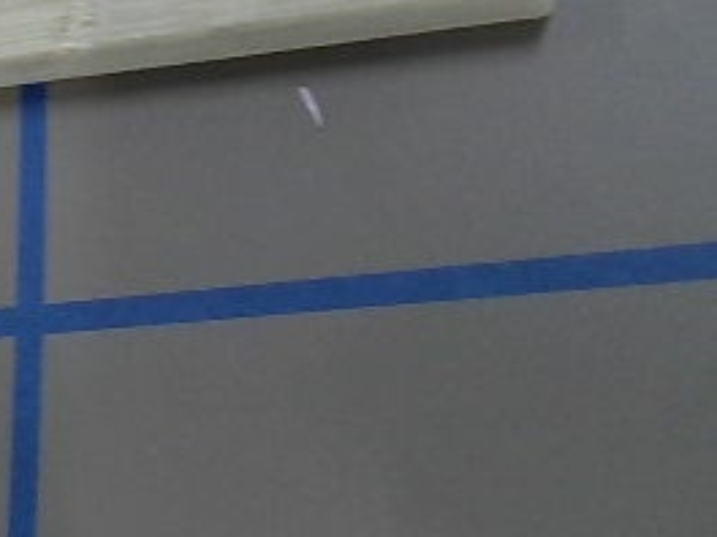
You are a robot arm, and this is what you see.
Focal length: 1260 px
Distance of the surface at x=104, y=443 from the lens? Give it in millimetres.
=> 377 mm.
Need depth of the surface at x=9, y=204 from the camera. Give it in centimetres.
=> About 40.9 cm.
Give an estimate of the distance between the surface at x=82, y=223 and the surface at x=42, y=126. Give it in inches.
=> Just about 1.6 in.
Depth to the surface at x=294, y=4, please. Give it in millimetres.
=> It's about 389 mm away.
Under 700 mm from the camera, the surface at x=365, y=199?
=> Yes.
